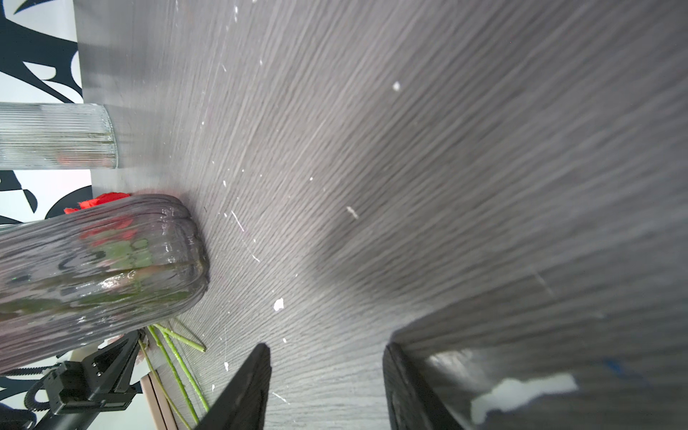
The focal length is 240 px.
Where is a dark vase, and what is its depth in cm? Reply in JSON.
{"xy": [104, 269], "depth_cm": 15.9}
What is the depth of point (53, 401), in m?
0.318
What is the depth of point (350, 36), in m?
0.078
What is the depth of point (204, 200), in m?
0.183
